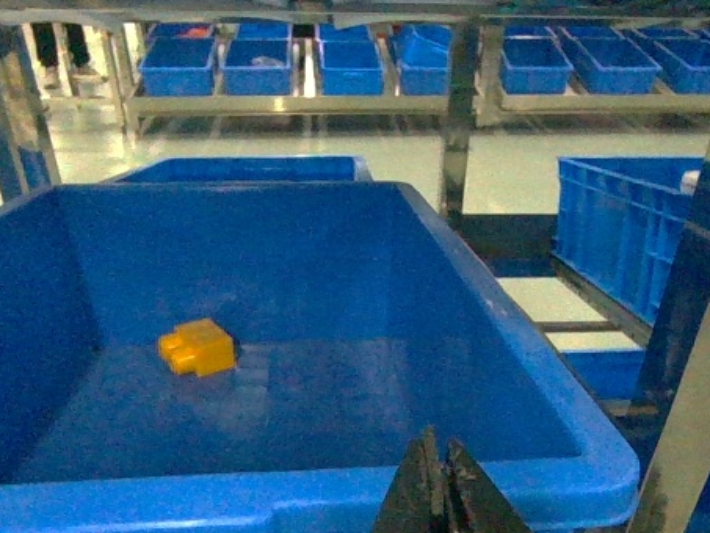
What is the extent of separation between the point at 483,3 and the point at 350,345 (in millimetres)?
391

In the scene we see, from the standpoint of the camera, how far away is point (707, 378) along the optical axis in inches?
11.90

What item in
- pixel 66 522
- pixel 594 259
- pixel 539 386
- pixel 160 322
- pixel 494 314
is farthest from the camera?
pixel 594 259

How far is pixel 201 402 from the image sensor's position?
1.816 feet

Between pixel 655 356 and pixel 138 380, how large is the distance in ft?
1.48

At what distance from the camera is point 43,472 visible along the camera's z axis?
46.8cm

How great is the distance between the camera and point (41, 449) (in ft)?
1.62

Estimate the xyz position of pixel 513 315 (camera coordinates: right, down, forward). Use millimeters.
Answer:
(76, 24, 302)

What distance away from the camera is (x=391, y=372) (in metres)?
0.59

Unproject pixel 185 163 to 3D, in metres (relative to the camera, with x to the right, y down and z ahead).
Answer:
(-0.272, -0.164, 1.044)

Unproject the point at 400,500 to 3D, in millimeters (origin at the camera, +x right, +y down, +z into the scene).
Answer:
(6, 30, 79)

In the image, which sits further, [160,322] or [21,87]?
[21,87]

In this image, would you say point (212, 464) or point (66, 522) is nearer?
point (66, 522)

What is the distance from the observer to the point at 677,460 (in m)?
0.33

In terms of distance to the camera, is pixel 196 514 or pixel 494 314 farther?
pixel 494 314

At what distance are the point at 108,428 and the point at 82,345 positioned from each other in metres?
0.12

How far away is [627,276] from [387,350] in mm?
369

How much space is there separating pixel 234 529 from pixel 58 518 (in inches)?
1.87

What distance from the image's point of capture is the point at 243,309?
0.65 meters

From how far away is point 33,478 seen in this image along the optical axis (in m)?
0.46

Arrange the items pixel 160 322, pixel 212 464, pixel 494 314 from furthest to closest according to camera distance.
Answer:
pixel 160 322, pixel 212 464, pixel 494 314

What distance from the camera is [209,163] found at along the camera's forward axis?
104.7 cm

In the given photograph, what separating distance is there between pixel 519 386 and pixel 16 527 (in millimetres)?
184
